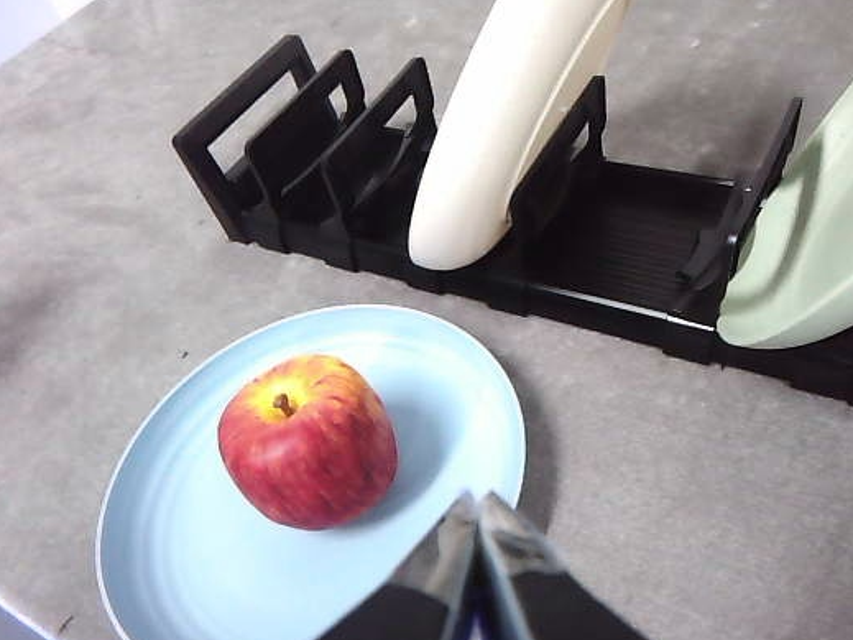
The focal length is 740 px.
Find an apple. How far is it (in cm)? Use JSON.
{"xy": [306, 441], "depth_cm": 29.4}
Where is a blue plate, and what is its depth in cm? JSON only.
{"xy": [199, 573], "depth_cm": 33.9}
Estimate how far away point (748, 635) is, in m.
0.283
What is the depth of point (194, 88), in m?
0.637
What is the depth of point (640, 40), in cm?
55.0
